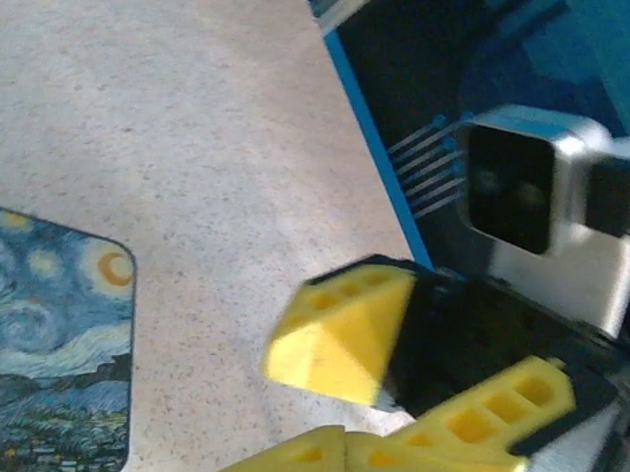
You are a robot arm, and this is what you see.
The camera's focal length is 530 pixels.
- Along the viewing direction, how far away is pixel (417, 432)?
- 5.0 inches.
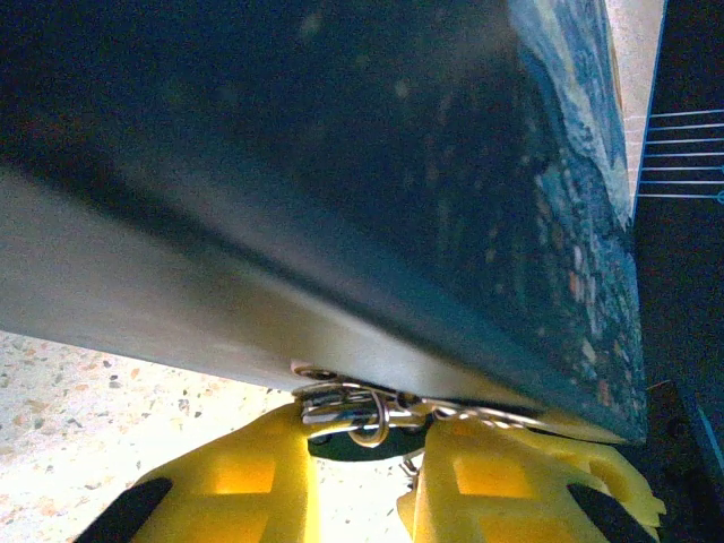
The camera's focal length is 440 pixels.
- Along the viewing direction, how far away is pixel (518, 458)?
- 2.7 inches.
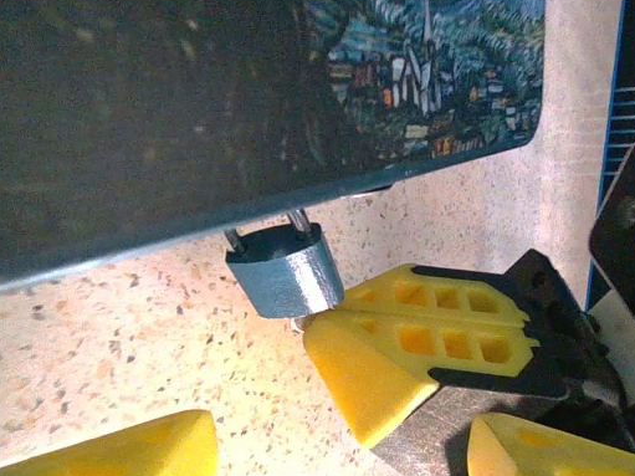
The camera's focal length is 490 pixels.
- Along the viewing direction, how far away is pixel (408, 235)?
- 9.4 inches.
